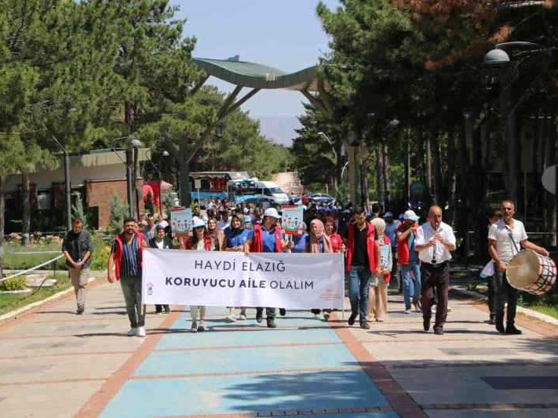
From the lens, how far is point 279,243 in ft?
44.4

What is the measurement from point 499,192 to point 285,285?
118 ft

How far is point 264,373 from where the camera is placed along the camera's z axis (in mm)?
9695

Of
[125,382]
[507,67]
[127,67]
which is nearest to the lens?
[125,382]

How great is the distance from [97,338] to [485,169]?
2235 cm

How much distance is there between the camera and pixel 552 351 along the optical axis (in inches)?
423

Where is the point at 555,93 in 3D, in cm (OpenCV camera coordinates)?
(795, -332, 2578)

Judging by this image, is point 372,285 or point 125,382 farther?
point 372,285

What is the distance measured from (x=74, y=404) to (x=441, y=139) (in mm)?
48358

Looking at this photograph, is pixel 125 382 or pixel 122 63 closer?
pixel 125 382

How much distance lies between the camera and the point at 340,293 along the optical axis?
13.3 meters

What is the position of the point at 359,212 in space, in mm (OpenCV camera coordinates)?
(1158, 45, 12836)

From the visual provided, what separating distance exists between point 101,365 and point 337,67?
2504 cm

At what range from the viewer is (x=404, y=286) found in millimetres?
15087

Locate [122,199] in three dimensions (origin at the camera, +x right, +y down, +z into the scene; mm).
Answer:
(-9302, -561, 53371)

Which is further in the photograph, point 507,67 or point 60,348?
point 507,67

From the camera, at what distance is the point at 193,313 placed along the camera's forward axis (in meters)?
13.5

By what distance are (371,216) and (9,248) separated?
768 inches

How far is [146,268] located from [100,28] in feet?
41.5

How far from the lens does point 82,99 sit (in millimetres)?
22607

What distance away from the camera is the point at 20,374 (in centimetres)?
1033

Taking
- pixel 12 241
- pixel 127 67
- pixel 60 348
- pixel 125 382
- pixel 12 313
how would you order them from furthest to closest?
1. pixel 127 67
2. pixel 12 241
3. pixel 12 313
4. pixel 60 348
5. pixel 125 382

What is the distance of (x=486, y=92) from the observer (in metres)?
25.0
